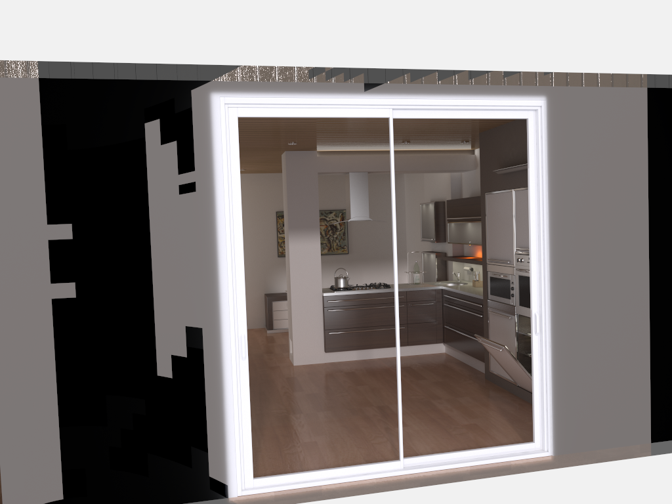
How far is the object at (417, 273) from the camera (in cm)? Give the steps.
Endpoints: (416, 260), (416, 283)
Physical size ≈ 32.1 cm
Size in pixels = 283 - 260 = 23 px
Focal length ≈ 580 px
Depth = focal length · physical size / size in pixels = 580 · 32.1 / 23 = 809.5 cm
